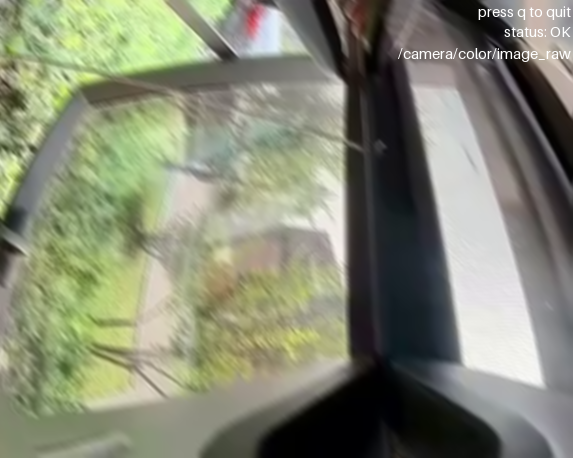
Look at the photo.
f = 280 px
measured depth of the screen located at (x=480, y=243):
293 mm
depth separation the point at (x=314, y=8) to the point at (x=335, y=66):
24 mm
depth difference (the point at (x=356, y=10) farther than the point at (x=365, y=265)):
45 mm
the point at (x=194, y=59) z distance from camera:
483 mm
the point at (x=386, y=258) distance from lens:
118 mm
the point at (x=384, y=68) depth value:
160 mm
